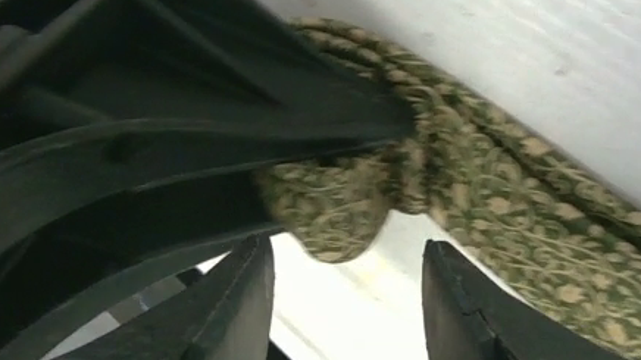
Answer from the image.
the fabric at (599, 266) less than 3in from the end effector fingertips
A: Yes
B: No
A
